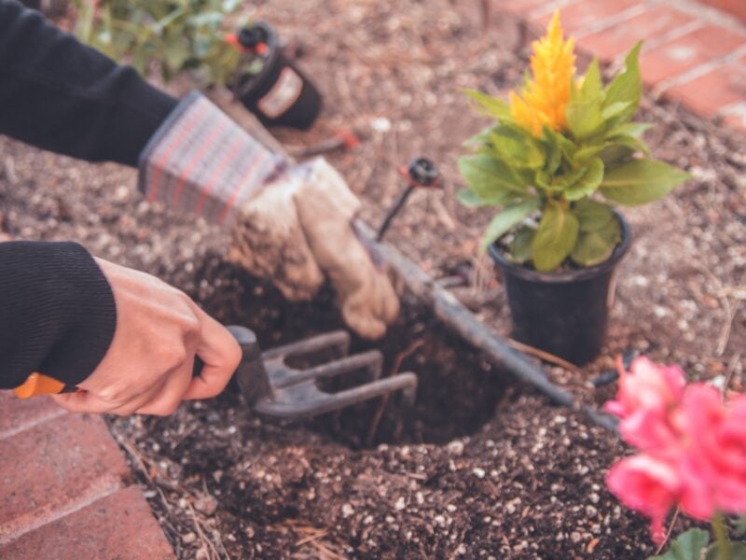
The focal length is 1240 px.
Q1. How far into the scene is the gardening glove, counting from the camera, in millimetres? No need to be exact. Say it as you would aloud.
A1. nine hundred sixty-two millimetres

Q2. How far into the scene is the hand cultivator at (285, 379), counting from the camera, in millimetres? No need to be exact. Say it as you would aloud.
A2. nine hundred two millimetres

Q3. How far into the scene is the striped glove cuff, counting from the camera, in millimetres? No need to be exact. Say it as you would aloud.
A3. nine hundred sixty-nine millimetres

